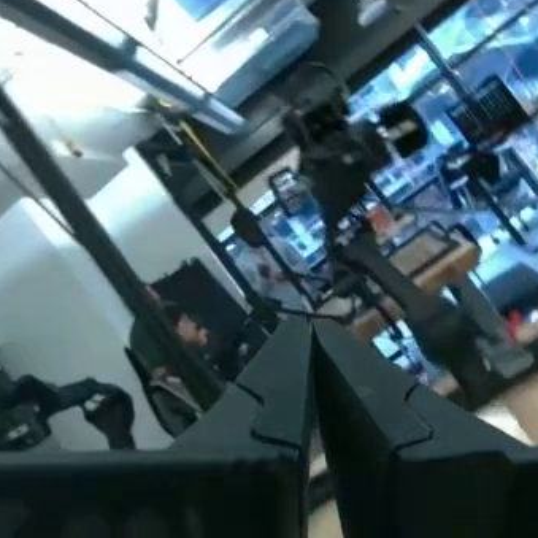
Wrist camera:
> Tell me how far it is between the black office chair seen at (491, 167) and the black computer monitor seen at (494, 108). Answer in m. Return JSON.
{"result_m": 0.496}
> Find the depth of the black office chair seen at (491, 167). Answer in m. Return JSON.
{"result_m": 4.474}
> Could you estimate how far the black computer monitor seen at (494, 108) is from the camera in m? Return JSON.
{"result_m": 4.320}
